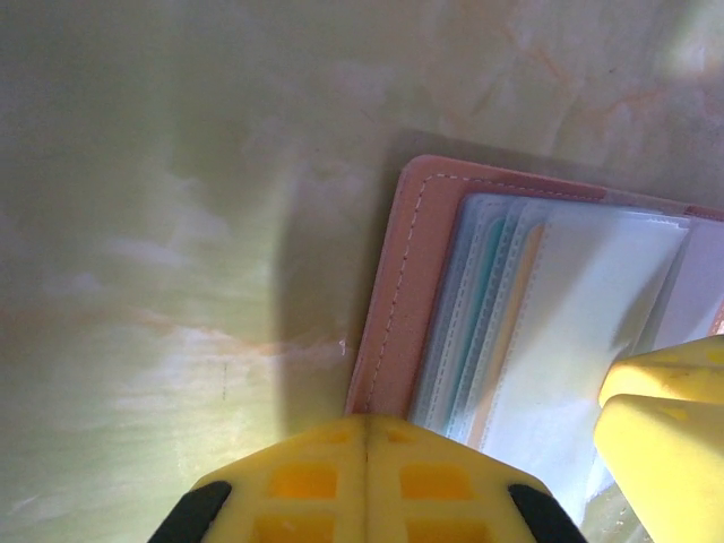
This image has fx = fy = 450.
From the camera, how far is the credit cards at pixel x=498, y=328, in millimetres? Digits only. 99
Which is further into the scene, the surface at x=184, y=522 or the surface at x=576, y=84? surface at x=576, y=84
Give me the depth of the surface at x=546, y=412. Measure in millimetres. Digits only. 120
